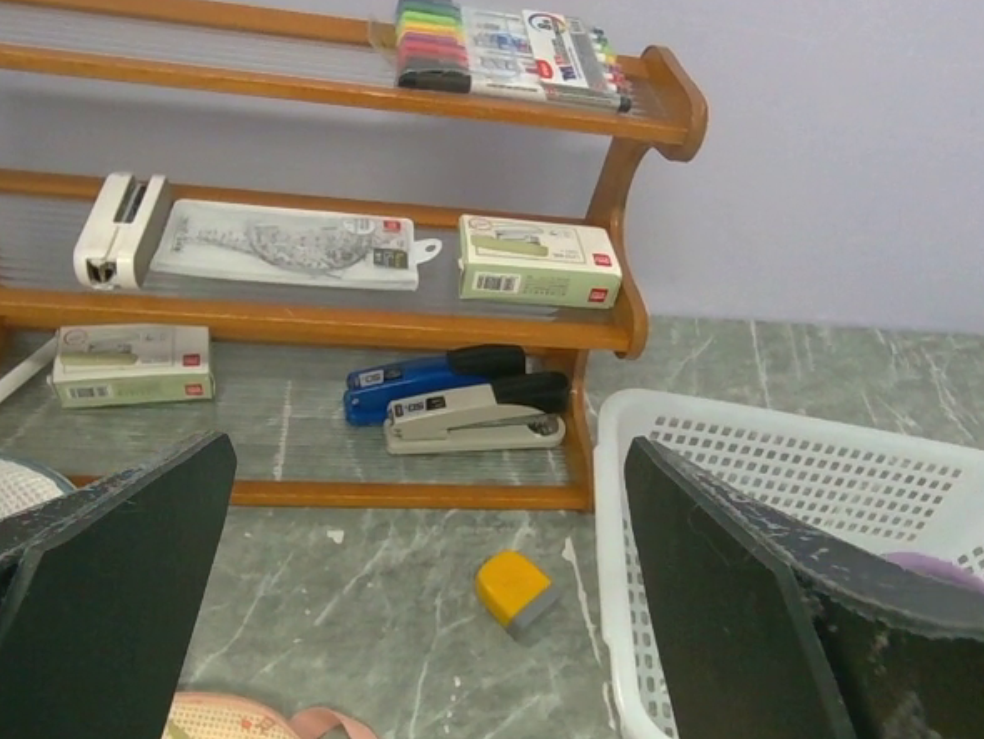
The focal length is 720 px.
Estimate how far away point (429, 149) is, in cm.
63.1
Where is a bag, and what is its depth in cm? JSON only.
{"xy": [220, 728], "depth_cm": 39.0}
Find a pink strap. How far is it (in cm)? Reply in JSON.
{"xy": [314, 721], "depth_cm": 43.5}
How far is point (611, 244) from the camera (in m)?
0.523
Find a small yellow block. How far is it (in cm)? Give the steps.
Position in the image: (514, 588)
Endpoints: (486, 563), (538, 614)
Apparent span = √((538 − 486)² + (614 − 563)²) = 73 px
Real span ≈ 5.0 cm
Depth = focal length × real span / apparent span = 720 × 5.0 / 73 = 49.3 cm
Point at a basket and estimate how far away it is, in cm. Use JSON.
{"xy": [893, 491], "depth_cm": 56.7}
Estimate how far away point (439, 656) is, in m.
0.480
